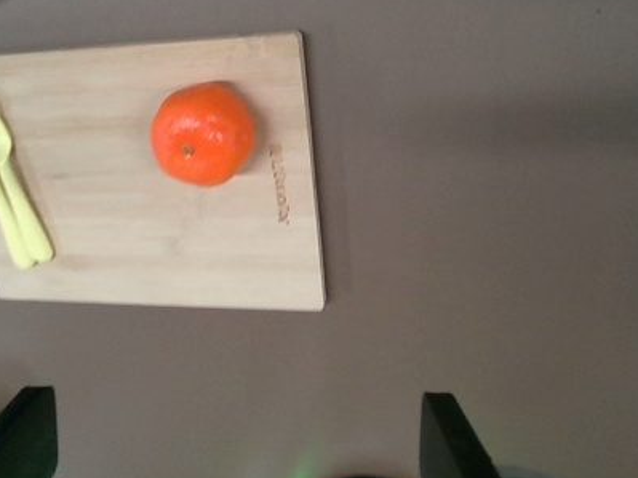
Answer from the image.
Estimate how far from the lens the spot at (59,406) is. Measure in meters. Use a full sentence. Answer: The distance between the lens and the spot at (59,406) is 0.685 m.
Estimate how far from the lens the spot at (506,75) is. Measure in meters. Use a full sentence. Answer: The distance between the lens and the spot at (506,75) is 0.444 m.
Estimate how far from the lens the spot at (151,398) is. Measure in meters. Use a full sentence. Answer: The distance between the lens and the spot at (151,398) is 0.654 m.
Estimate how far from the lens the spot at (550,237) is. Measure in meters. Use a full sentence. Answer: The distance between the lens and the spot at (550,237) is 0.500 m.
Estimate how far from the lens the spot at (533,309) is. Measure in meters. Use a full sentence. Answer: The distance between the lens and the spot at (533,309) is 0.534 m.
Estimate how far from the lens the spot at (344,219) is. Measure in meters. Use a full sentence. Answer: The distance between the lens and the spot at (344,219) is 0.518 m.
